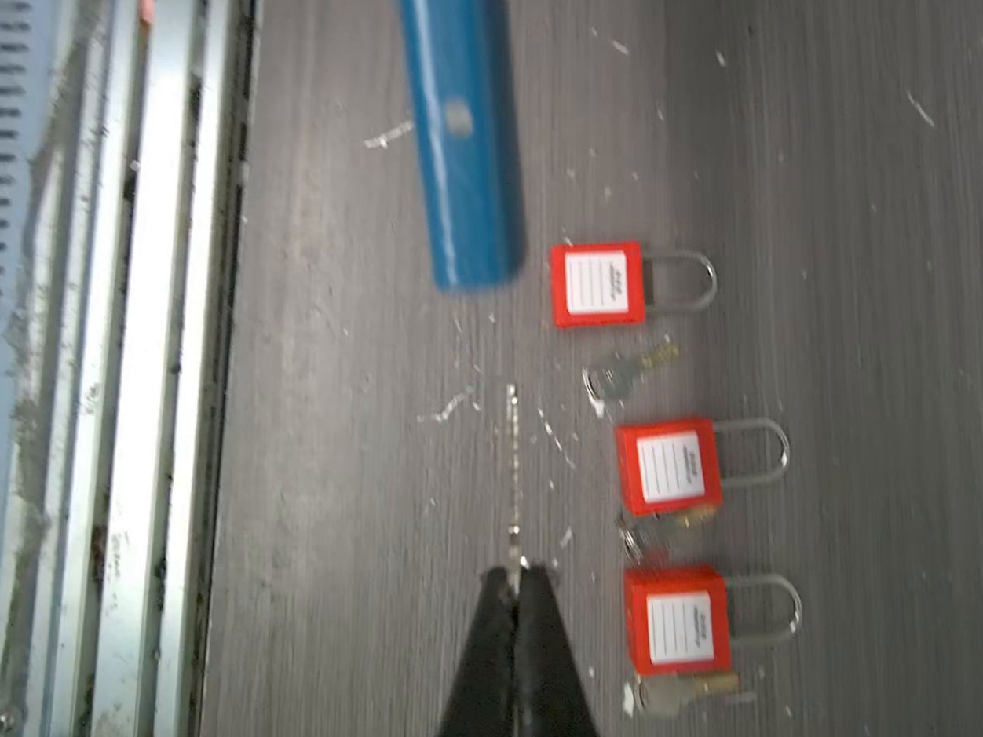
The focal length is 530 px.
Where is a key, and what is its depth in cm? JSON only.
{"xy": [609, 377], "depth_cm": 27.9}
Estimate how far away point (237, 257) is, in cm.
28.1
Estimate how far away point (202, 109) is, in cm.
28.4
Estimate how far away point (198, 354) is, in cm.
27.3
